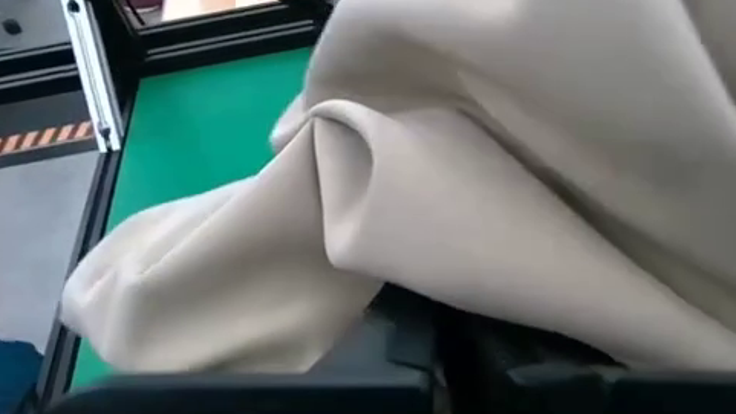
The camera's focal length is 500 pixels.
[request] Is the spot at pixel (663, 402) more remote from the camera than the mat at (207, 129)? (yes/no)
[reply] no
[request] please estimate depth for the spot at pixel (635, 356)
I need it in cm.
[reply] Looks like 6.5 cm.
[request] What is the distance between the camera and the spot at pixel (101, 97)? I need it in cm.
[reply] Approximately 46.7 cm.
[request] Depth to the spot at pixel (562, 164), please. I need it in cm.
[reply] 7.5 cm, roughly.
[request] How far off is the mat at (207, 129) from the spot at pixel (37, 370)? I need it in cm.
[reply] Roughly 23.5 cm.
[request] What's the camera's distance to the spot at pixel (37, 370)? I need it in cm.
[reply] 33.8 cm, roughly.
